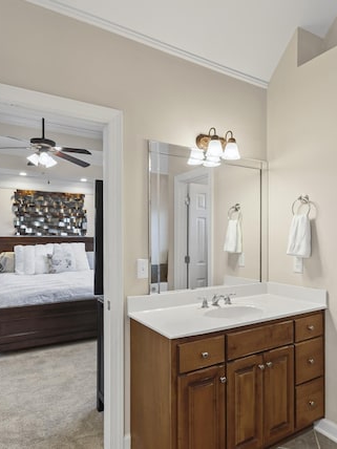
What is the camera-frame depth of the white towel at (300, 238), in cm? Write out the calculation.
Edge pixels: (304, 213), (298, 257)
Actual size across the view ≈ 32.6 cm
Size in pixels = √((304 − 298)² + (257 − 213)²) = 44 px
Focal length ≈ 340 px
Depth = focal length × actual size ÷ size in pixels = 340 × 32.6 ÷ 44 = 251.9 cm
